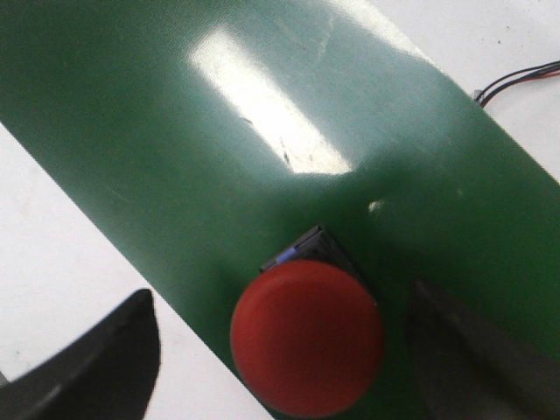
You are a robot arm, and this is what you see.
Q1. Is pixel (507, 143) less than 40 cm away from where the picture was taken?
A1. yes

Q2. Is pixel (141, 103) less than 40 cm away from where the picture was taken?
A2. yes

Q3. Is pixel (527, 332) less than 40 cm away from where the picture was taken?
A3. yes

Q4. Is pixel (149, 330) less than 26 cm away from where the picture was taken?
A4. yes

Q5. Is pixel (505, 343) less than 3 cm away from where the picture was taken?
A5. no

